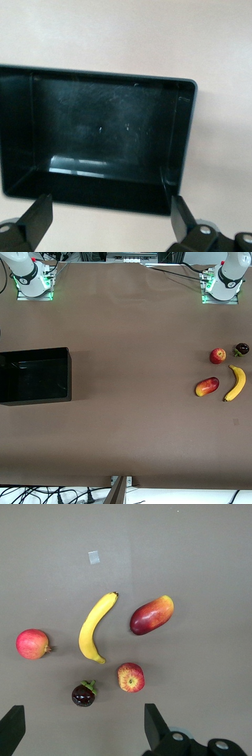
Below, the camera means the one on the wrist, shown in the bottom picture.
The axial distance from the jaws to the banana at (93,627) is 35.0 cm.
The axial distance from the jaws to the apple at (131,677) is 32.5 cm.
In the gripper frame, the vertical correction needed to align with the banana at (93,627) is 4.3 cm up.
The left/right displacement of the apple at (131,677) relative to the tool tip is 8.9 cm right.
